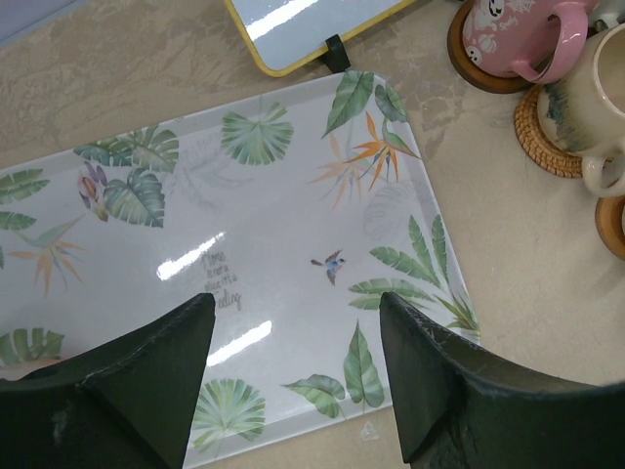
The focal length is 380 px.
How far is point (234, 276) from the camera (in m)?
0.353
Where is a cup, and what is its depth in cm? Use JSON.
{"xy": [582, 106], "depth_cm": 29.8}
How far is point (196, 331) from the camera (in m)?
0.125
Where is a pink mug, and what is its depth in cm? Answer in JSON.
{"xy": [509, 34], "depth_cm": 31.9}
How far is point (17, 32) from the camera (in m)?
0.395
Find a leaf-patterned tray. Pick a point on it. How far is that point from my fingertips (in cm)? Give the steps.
Where the fingertips would meet: pixel (296, 301), depth ≈ 14.8 cm
Leaf-patterned tray: pixel (285, 202), depth ≈ 36.4 cm
Ahead = object depth − fingertip depth = 36.4 − 14.8 = 21.6 cm
Right of the fingertips ≈ -2.2 cm
Down from the fingertips ≈ -5.8 cm
Straight-line distance = √(ahead² + right² + down²) = √(21.6² + (-2.2)² + (-5.8)²) = 22.5 cm
